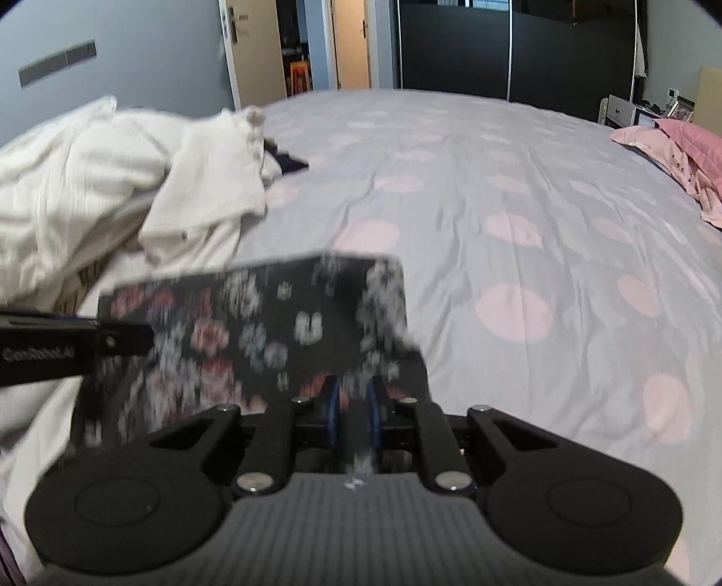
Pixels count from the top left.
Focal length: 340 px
- Camera distance of the white laundry at (113, 171)?
- Approximately 25.6 cm
- Camera distance of the spot at pixel (377, 139)?
- Approximately 61.1 cm
- Camera distance of the spot at pixel (203, 185)?
- Approximately 32.3 cm
- Camera distance of the spot at pixel (110, 258)?
- Approximately 27.2 cm
- Camera distance of the spot at pixel (187, 38)?
- Approximately 121.4 cm
- Camera distance of the spot at pixel (373, 125)?
- Approximately 70.4 cm
- Which is closer to where the photo was taken from, the spot at pixel (233, 415) or the spot at pixel (353, 98)?
- The spot at pixel (233, 415)
